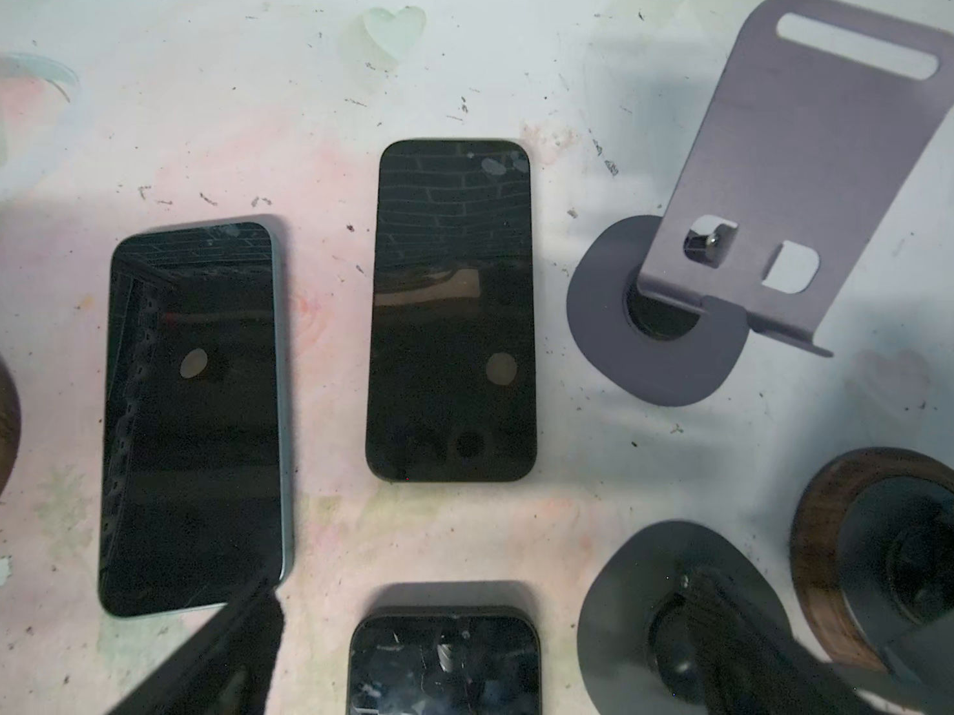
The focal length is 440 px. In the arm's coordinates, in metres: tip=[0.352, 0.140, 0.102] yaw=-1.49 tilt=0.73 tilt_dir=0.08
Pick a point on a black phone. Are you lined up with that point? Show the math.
Black phone: pixel (451, 369)
Going straight down, the gripper lands at: (471, 535)
Gap right in the picture ~ -0.009 m
Gap up in the picture ~ 0.064 m
Picture right, in the arm's axes = (cos(yaw), sin(yaw)) = (cos(-1.49), sin(-1.49)) = (0.081, -0.997)
Picture up, in the arm's axes = (-sin(yaw), cos(yaw)) = (0.997, 0.081)
Move = gap right * picture right + gap up * picture up = -0.009 * (0.081, -0.997) + 0.064 * (0.997, 0.081) = (0.063, 0.014) m
Goal = tip + move = (0.352, 0.140) + (0.063, 0.014) = (0.415, 0.154) m
Length of the move = sqrt(0.063**2 + 0.014**2) = 0.065 m
Lined up (within 0.02 m)? 0.065 >= 0.02, so no
